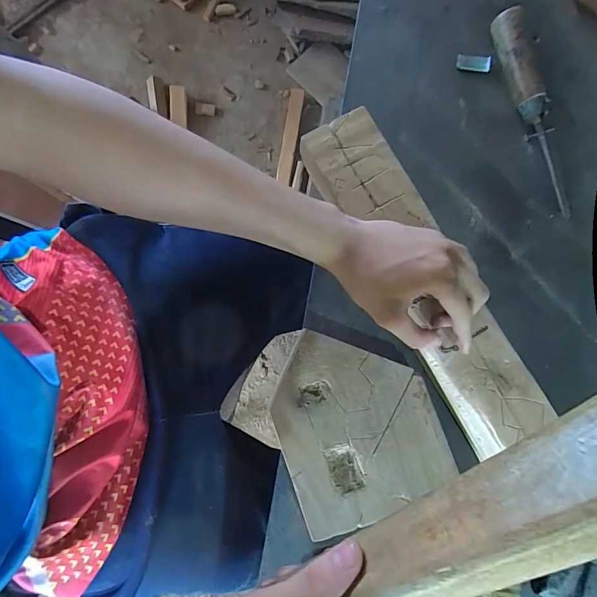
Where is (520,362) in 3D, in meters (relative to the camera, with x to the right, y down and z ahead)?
(0.201, 0.059, 0.342)

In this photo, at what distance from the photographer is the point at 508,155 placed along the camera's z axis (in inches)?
16.07

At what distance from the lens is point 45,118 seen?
244 mm

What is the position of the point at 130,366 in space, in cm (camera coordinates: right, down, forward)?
(-16.1, 6.5, 35.2)

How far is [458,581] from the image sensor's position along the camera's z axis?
180 mm

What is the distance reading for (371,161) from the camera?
361mm

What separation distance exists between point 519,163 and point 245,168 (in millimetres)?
304

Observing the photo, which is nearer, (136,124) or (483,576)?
(483,576)

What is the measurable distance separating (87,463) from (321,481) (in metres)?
0.206

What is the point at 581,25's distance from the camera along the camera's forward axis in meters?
0.436

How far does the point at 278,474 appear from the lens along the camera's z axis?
35.0cm

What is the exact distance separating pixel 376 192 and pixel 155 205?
20.0 cm

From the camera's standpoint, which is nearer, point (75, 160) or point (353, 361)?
point (75, 160)

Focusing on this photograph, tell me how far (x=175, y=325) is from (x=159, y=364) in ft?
0.154

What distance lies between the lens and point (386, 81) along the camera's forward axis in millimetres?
419

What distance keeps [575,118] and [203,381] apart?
0.512 metres

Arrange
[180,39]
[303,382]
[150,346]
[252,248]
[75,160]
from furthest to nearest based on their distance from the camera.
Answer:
1. [180,39]
2. [252,248]
3. [150,346]
4. [303,382]
5. [75,160]

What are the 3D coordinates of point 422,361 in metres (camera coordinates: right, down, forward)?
(0.119, 0.061, 0.361)

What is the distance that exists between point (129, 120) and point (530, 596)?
520 mm

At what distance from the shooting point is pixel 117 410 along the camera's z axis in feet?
1.104

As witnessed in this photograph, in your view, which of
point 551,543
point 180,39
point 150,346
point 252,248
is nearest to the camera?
point 551,543

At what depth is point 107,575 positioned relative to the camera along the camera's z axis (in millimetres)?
349

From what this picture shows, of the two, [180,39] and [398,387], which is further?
[180,39]
